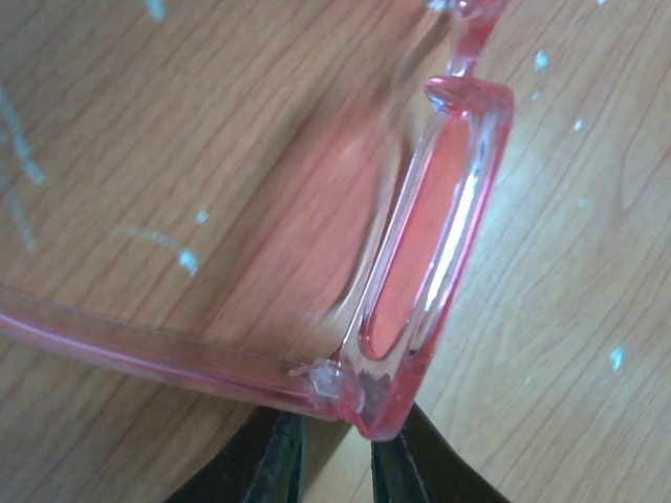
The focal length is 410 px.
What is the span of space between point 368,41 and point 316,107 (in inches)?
0.83

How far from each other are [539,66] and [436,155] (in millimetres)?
41

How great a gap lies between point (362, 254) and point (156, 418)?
59 millimetres

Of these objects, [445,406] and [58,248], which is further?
[445,406]

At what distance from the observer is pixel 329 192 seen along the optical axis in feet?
0.32

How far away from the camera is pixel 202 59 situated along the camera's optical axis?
0.287 ft

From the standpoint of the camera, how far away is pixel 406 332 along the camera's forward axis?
0.10 meters

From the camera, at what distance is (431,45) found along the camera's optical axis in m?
0.10

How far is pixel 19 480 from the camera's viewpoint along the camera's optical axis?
82 mm

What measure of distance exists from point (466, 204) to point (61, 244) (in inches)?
3.69

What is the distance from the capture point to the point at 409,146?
0.10 meters

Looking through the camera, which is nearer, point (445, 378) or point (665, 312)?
point (445, 378)

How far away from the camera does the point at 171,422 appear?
0.09 metres

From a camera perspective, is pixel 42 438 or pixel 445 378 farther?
pixel 445 378

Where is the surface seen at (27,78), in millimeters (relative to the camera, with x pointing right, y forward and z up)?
(-59, 79, 34)

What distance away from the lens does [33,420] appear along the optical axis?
82mm

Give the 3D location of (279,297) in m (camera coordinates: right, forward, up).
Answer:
(-0.012, 0.095, -0.010)
